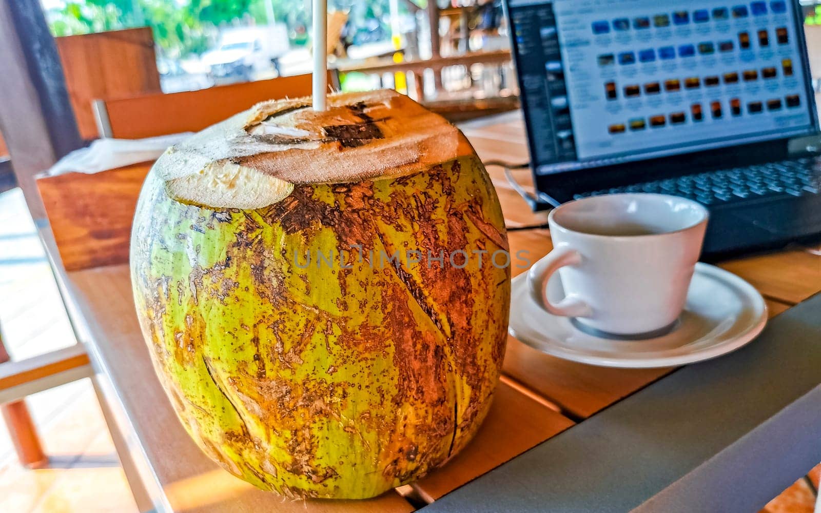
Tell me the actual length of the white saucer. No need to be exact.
About 15 cm.
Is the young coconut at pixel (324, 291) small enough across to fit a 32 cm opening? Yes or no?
Yes.
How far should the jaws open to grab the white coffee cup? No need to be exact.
About 9 cm.
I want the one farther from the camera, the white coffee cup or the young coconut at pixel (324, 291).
The white coffee cup.
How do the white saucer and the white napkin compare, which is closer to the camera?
The white saucer.
